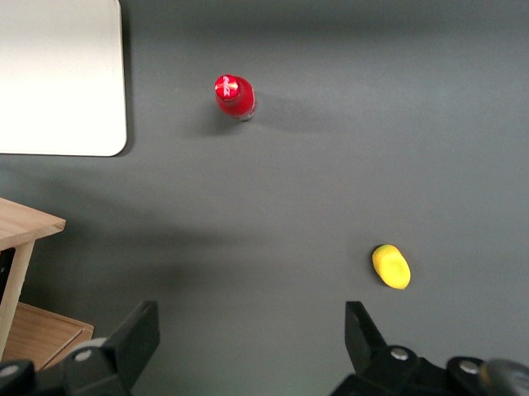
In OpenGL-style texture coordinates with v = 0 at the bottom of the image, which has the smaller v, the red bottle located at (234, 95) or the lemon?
The lemon.
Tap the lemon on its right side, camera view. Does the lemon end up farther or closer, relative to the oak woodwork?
Closer.
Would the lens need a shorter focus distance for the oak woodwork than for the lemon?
Yes.
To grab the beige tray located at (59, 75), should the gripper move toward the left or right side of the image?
Left.
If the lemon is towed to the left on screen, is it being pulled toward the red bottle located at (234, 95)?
Yes.
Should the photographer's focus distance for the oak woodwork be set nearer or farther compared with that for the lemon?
Nearer.
